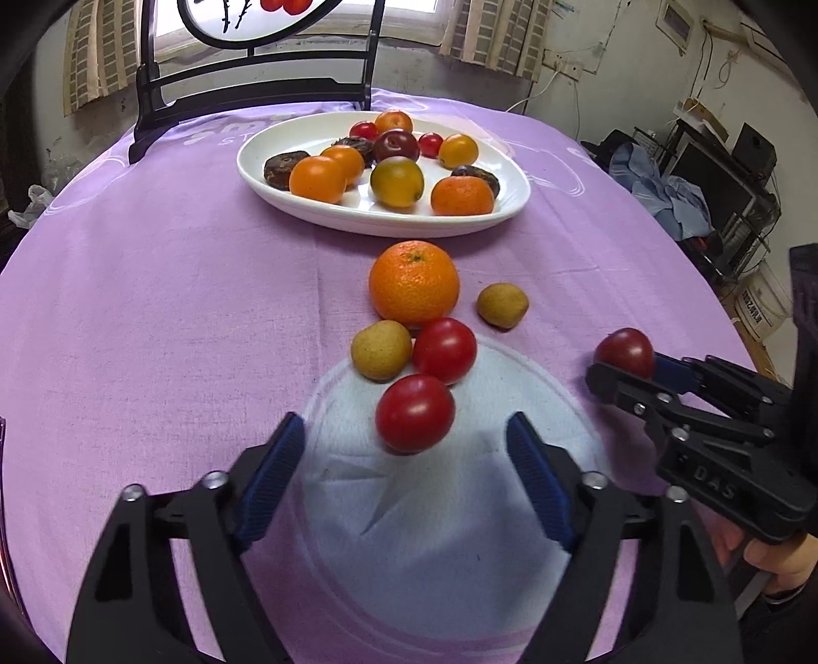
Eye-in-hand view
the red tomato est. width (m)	0.032
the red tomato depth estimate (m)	0.112
